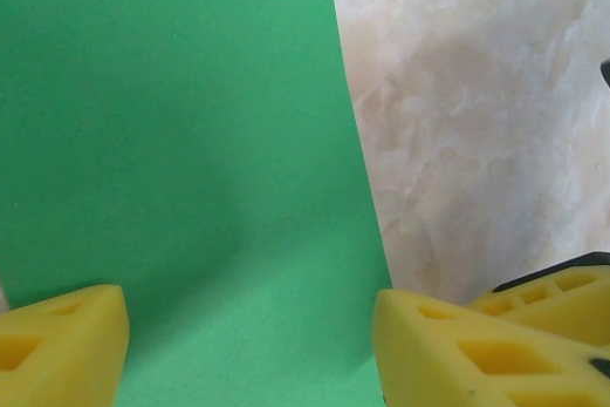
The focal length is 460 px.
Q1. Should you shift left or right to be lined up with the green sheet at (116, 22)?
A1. left

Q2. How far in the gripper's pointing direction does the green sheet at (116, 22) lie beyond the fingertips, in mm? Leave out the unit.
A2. 24

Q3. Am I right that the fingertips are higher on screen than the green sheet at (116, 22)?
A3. no

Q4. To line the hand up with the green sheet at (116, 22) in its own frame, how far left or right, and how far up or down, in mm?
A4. 27 to the left and 53 up

